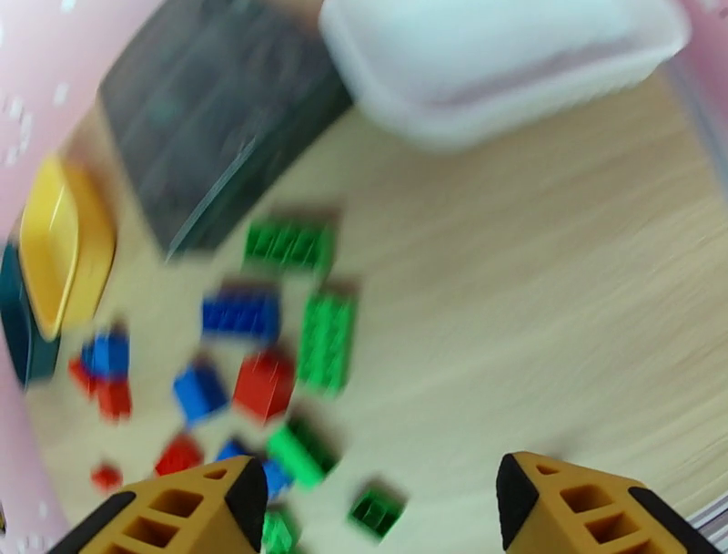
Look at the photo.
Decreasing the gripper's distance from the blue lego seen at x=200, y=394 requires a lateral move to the left.
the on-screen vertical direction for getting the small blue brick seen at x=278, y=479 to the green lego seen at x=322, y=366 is up
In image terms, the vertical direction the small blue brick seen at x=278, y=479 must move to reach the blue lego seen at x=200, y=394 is up.
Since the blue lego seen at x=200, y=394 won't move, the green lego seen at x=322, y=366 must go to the left in the image to meet it.
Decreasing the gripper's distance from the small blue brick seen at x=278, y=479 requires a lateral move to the left.
